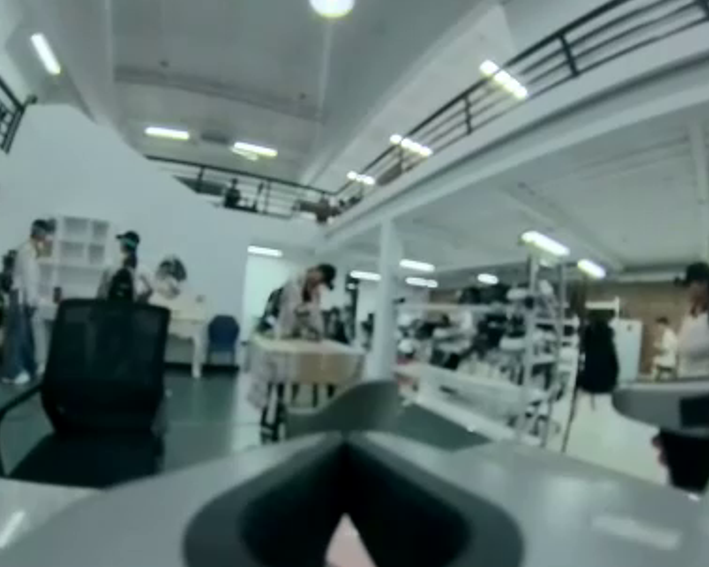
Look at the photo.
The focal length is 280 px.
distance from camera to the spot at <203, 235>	351.0 centimetres
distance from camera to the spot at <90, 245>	267.1 centimetres
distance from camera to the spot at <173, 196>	329.3 centimetres
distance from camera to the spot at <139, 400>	81.2 centimetres
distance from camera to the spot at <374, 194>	403.7 centimetres
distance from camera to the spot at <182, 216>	336.2 centimetres
